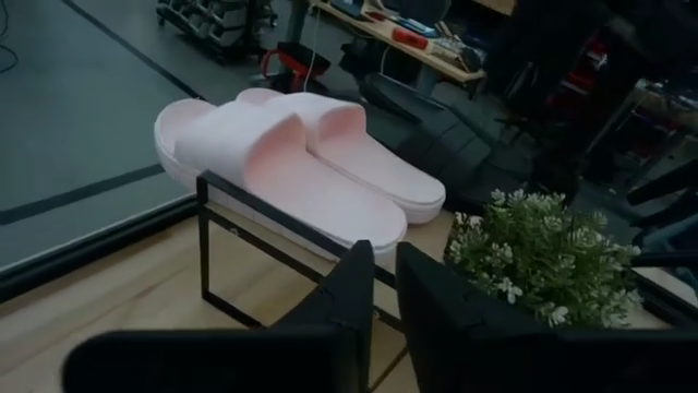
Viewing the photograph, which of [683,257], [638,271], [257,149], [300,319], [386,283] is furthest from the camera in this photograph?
[638,271]

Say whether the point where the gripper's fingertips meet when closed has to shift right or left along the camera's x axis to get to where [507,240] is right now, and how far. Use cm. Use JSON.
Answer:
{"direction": "right", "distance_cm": 13.2}

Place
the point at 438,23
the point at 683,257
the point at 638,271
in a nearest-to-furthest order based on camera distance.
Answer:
1. the point at 683,257
2. the point at 638,271
3. the point at 438,23

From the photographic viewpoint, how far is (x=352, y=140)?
15.75 inches

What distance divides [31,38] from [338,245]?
3.092 m

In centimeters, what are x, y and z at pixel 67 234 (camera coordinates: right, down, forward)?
(-107.6, 13.1, 132.2)

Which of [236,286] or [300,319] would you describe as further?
[236,286]

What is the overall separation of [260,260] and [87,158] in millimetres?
1660

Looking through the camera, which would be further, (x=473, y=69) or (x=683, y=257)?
(x=473, y=69)

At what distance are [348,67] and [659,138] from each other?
2.423 meters

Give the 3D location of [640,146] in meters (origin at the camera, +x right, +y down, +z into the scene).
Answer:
(2.272, -0.414, 2.741)

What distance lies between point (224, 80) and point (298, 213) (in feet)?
8.950

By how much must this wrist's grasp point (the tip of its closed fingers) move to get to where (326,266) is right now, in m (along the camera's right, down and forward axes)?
(-0.030, 0.035, 0.173)

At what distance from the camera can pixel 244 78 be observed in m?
2.822

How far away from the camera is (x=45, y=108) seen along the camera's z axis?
71.86 inches

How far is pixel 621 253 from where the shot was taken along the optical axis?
0.316 meters

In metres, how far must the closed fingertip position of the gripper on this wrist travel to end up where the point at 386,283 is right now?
0.152

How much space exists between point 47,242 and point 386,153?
1453 mm

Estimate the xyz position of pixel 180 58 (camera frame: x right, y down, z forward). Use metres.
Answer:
(-1.337, -1.105, 2.742)

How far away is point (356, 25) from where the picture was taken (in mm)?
1977

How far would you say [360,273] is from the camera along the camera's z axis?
8.1 cm

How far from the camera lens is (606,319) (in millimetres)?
291

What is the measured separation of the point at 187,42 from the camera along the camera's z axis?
3.025 m

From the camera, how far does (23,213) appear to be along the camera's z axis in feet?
4.371

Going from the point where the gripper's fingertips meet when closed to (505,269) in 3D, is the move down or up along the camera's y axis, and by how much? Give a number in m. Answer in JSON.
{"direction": "down", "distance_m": 0.042}

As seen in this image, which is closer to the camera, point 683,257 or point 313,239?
point 313,239

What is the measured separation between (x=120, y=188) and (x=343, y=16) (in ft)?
4.821
